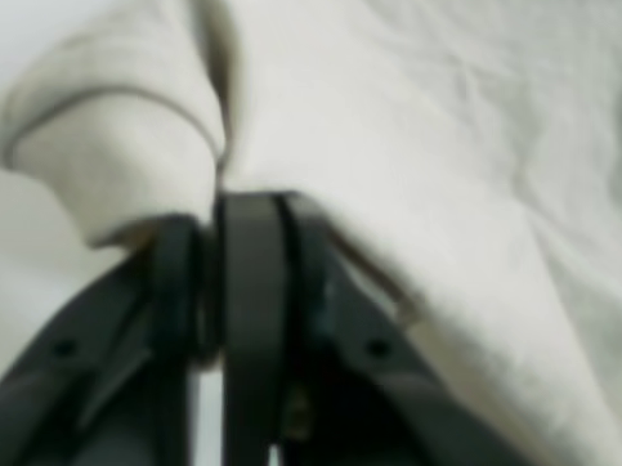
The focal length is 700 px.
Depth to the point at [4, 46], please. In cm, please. 25.6 cm
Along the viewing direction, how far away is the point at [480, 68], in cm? 22.0 cm
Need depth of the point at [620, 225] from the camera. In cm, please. 21.1 cm
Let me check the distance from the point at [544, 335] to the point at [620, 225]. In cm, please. 4.3 cm
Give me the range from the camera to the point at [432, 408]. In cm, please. 7.6 cm
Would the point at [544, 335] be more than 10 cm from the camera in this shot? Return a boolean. true
